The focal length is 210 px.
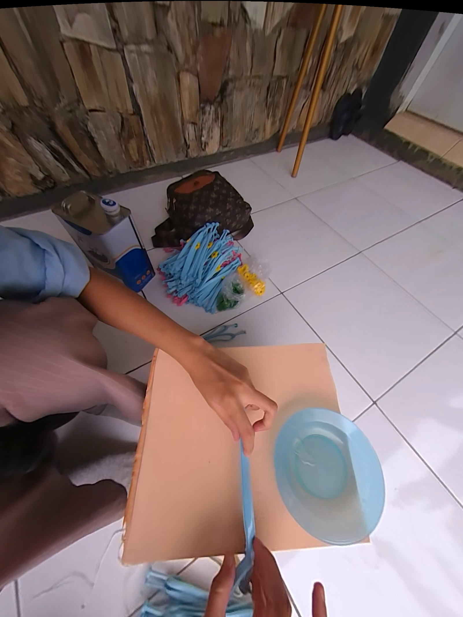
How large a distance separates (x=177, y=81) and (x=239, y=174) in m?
0.450

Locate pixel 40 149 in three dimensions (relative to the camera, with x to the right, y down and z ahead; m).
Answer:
(-0.631, -0.526, 0.699)

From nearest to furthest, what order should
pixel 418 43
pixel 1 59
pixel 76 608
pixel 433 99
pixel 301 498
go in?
pixel 301 498, pixel 76 608, pixel 1 59, pixel 418 43, pixel 433 99

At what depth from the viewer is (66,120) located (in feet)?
2.240

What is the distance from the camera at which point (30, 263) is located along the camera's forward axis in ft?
0.723

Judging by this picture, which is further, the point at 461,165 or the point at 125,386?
the point at 461,165

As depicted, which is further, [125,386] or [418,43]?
[418,43]

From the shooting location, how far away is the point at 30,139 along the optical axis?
0.673 m

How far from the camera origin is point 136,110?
0.753 meters

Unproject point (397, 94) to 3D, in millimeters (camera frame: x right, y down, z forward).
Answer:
(828, -1065, 1054)

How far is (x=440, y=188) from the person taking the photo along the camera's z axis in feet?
3.521

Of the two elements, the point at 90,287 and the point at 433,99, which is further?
the point at 433,99

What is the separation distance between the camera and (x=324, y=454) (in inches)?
11.28

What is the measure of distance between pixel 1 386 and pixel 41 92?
89.2 centimetres

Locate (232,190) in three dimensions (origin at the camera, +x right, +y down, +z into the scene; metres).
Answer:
(0.002, -0.403, 0.725)

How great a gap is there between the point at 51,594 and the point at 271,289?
2.552 feet

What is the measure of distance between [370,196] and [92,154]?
143.9cm

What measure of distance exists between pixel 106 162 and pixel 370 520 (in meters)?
1.178

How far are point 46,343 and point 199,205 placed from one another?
0.627 metres

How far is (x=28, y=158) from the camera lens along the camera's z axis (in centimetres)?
69.9

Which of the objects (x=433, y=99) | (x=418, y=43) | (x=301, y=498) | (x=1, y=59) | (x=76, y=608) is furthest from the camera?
(x=433, y=99)

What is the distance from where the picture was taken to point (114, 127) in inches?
29.64

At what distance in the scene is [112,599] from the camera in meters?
0.366
